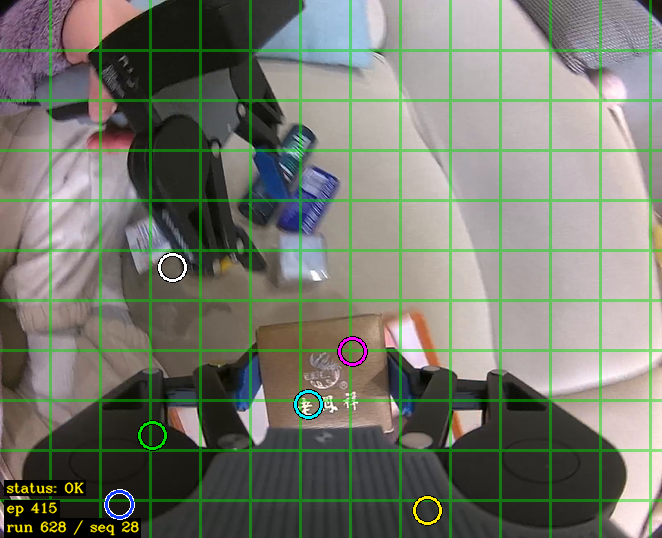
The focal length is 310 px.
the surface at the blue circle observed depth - 32 mm
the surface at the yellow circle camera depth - 38 mm
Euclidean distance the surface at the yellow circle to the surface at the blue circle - 52 mm
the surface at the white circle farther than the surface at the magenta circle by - 208 mm
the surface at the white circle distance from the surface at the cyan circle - 285 mm
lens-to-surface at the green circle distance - 52 mm
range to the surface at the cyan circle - 114 mm
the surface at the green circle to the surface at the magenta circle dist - 79 mm
